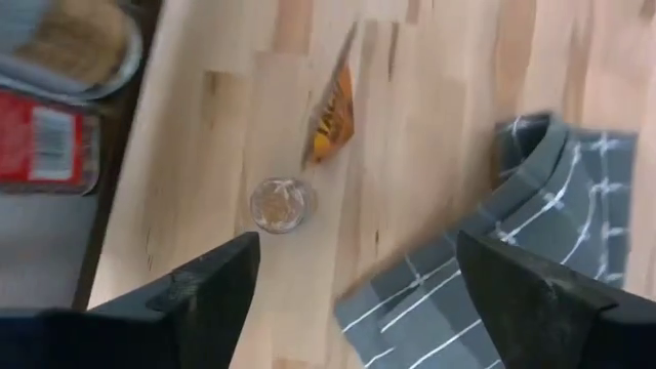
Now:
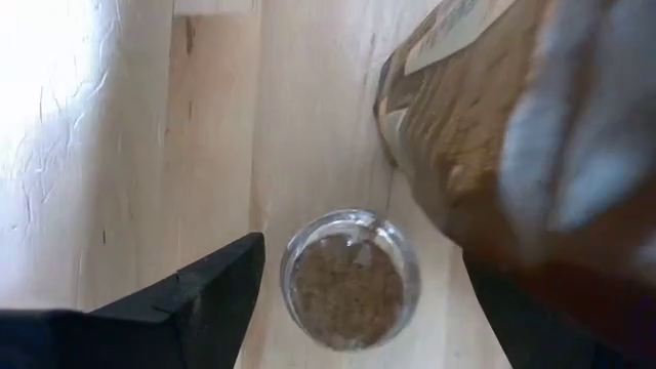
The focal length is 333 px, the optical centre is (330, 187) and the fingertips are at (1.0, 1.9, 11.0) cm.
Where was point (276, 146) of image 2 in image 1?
[257, 150]
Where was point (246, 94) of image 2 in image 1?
[243, 119]
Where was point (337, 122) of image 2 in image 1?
[290, 138]
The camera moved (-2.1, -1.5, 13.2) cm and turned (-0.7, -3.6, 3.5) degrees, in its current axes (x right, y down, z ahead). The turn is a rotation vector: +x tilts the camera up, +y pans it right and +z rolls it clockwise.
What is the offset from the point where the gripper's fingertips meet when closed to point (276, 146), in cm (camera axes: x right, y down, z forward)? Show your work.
Same point in image 1: (257, 150)
Lens distortion: small
Without the rotation = (257, 150) rotated by (0.7, 3.6, -3.5) degrees = (276, 150)
Parallax in y = 150 − 146 = 4 px, too small to triangulate
Estimated depth ≈ 14.6 cm
Right of the camera = (x − centre x) × depth / focal length = (276 − 330) × 14.6 / 333 = -2.4 cm
Down from the camera = (y − centre y) × depth / focal length = (146 − 187) × 14.6 / 333 = -1.8 cm
Offset = (right, down, depth) − fingertips = (-2.4, -1.8, 14.6) − (1.0, 1.9, 11.0) = (-3.4, -3.7, 3.6) cm
Is that point where the fingertips would close? no
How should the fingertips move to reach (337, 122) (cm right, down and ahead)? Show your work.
Same point in image 1: (290, 138)
Lens distortion: small
Without the rotation = (290, 138) rotated by (0.7, 3.6, -3.5) degrees = (308, 136)
Parallax in x = 308 − 337 = -29 px
Pixels from centre = 308 − 330 = -22 px
Depth = (focal length × move right − pixels from centre × move ahead) / parallax = (333 × (-2.1) − (-22) × 13.2) / (-29) = (-699.3 − (-290.4)) / (-29) = -408.9 / (-29) = 14.1 cm
Right of the camera = (x − centre x) × depth / focal length = (337 − 330) × 14.1 / 333 = 0.3 cm
Down from the camera = (y − centre y) × depth / focal length = (122 − 187) × 14.1 / 333 = -2.8 cm
Offset = (right, down, depth) − fingertips = (0.3, -2.8, 14.1) − (1.0, 1.9, 11.0) = (-0.7, -4.7, 3.1) cm
Is that point where the fingertips would close? no
